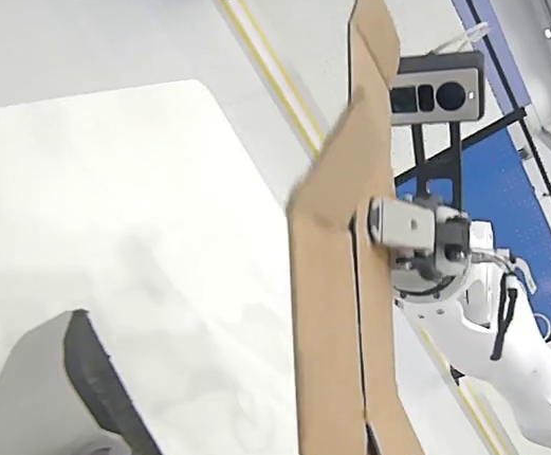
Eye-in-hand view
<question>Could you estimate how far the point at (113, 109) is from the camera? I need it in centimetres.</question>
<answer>54.6 cm</answer>
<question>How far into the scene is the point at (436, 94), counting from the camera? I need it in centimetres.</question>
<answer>31.0 cm</answer>
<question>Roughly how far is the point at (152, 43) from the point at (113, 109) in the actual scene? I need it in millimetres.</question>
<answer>1742 mm</answer>
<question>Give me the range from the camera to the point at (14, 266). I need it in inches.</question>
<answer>14.3 in</answer>
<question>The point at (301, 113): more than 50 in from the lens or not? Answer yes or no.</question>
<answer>Yes</answer>
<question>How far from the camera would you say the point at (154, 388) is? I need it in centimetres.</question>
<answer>40.1 cm</answer>
